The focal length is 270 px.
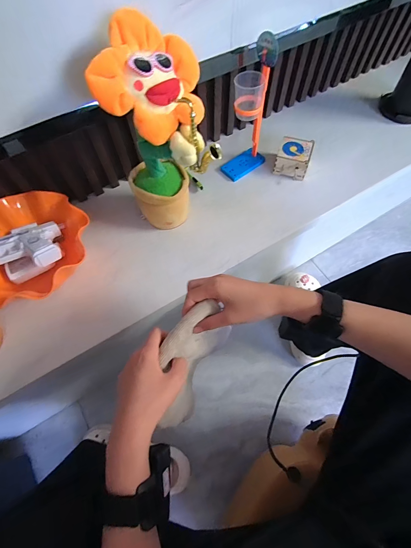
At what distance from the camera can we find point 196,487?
0.64 metres

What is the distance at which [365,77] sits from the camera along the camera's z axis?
79.7 cm

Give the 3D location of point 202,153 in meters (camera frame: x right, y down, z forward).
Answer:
(-0.004, -0.181, 0.408)

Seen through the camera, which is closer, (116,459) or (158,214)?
(116,459)

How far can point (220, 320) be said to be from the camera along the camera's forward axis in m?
0.33

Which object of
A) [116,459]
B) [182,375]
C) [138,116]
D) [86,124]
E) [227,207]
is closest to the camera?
[116,459]

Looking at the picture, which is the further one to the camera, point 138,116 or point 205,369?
point 205,369

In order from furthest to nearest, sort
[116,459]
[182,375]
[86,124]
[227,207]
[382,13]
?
[382,13] → [227,207] → [86,124] → [182,375] → [116,459]

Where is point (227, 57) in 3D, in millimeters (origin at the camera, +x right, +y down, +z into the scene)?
(42, -421, 529)

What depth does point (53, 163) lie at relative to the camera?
518mm

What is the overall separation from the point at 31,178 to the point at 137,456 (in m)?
0.51

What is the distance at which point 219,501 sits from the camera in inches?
24.97

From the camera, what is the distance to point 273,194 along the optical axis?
61.1 centimetres

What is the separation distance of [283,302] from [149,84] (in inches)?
12.02

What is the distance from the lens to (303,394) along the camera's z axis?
0.73m

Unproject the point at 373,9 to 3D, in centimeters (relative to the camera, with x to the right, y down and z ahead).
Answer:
(40.5, -64.0, 65.8)

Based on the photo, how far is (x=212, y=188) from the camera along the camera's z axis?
2.027 feet

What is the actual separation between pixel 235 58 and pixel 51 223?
0.48 metres

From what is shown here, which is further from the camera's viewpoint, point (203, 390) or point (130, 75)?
point (203, 390)

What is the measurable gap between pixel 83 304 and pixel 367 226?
0.94 m

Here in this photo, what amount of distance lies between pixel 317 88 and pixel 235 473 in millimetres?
1035

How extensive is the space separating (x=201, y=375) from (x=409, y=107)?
0.90m

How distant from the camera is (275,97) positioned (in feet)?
2.29
